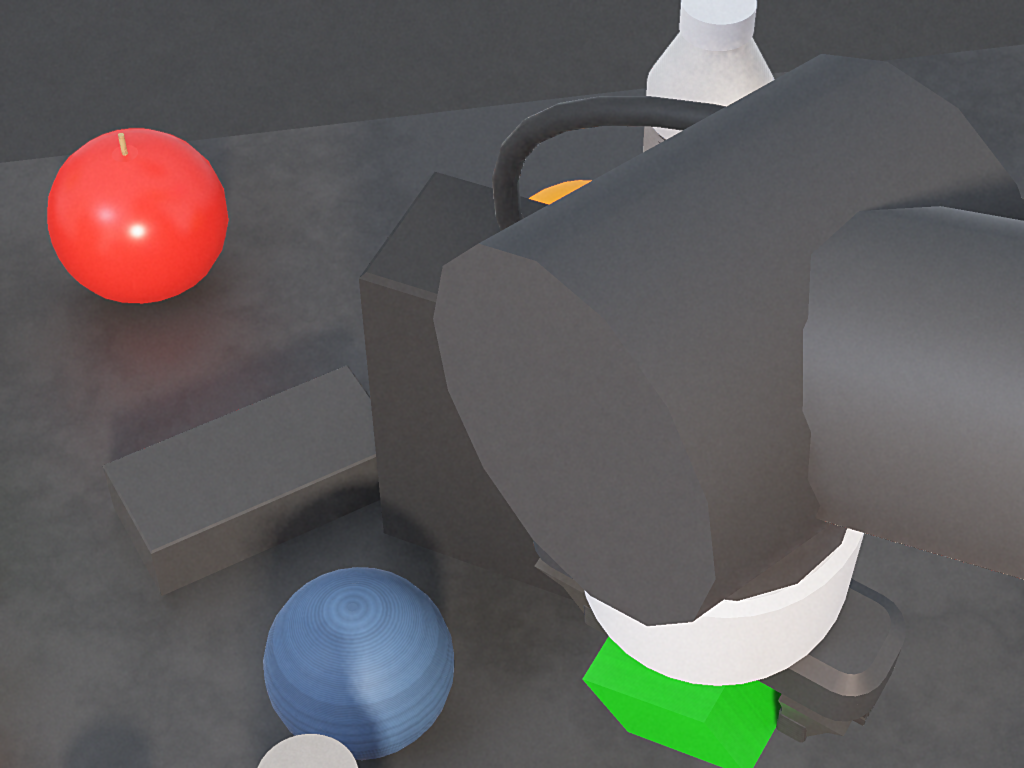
is the point at [594, 578] further away than 24cm from cam
Answer yes or no.
Yes.
How far do you reckon the ball at [359, 661] is from the box at [248, 479] (cm)? Just the number.
12.2
What's the depth of the ball at [359, 661] in this frame (cm)? Just the number.
60.2
Depth of the point at [939, 529] from the viewer (cm)? Just the number.
33.7
